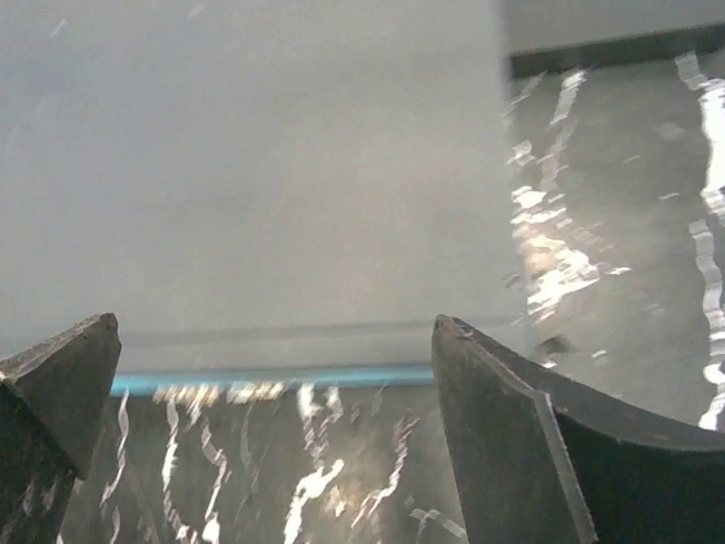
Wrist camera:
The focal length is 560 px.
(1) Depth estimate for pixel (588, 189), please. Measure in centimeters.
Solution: 26.2
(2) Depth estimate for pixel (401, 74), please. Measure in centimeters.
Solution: 23.4
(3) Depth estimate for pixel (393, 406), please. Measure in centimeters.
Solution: 26.2
